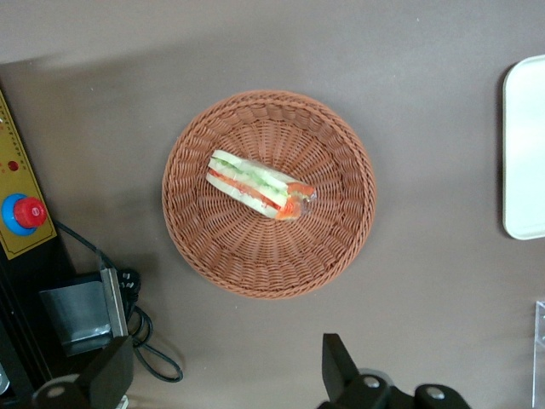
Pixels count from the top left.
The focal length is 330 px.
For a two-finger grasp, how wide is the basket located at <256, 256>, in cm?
28.9
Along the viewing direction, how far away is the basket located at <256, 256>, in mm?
502
